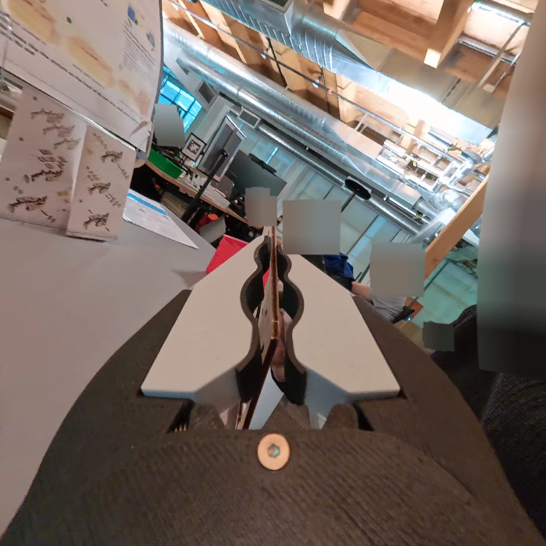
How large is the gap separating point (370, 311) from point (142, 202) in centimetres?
91.0

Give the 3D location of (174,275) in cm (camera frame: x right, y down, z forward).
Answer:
(-19.4, 0.3, 53.6)

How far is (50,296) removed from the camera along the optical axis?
11.20 inches

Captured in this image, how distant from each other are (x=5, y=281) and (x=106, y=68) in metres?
0.35

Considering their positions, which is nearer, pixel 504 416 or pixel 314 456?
pixel 314 456

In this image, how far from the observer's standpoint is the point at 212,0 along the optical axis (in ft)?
10.34

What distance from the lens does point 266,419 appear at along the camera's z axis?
1.108 feet

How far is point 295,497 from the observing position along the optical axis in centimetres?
4.5

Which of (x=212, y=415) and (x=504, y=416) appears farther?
(x=504, y=416)

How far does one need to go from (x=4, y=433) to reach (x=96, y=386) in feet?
0.57

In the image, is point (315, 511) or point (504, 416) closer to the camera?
point (315, 511)

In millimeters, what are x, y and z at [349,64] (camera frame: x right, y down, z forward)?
(753, -2054, 2587)

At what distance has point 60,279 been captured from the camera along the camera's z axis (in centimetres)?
31.7

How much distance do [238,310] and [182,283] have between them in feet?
1.54

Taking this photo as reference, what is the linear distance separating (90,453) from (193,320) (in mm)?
38

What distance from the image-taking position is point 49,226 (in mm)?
384

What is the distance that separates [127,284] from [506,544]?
434 mm

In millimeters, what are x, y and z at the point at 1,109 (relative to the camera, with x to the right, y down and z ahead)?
(-3211, -1939, 3205)

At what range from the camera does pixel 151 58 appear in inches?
19.44

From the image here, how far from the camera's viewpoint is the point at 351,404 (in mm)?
64

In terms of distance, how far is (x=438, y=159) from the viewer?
4.15 metres
